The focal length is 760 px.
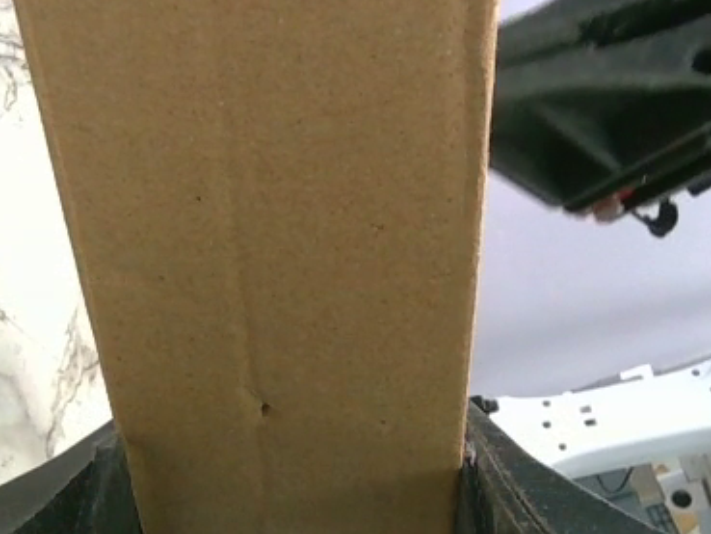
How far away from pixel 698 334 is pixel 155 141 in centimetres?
81.7

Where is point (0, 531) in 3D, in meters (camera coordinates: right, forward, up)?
(-0.038, 0.078, -0.028)

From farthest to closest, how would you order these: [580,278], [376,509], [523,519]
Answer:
[580,278]
[376,509]
[523,519]

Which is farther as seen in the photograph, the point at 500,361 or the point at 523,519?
the point at 500,361

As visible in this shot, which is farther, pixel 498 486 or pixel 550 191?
pixel 550 191

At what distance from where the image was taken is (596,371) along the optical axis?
0.83 m

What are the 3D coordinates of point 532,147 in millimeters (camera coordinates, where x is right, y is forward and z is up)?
(54, 236, 36)

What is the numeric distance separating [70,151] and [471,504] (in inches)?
2.76

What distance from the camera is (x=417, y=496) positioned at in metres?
0.11

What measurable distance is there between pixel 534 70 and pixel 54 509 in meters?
0.17

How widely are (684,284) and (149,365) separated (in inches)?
30.50

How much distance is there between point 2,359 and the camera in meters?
0.29

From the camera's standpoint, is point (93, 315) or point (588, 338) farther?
point (588, 338)

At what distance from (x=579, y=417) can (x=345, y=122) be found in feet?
1.57

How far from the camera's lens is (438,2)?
7.6 cm

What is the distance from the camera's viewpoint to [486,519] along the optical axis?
97 millimetres

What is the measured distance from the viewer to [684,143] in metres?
0.23

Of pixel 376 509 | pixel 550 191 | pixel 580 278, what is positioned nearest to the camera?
pixel 376 509

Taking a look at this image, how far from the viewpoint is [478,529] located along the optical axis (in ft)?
0.33

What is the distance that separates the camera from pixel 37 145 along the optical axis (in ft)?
1.26

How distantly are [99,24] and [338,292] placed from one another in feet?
0.13

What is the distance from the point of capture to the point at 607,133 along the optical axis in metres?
0.24

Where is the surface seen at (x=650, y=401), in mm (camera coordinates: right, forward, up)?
(202, 516, -93)
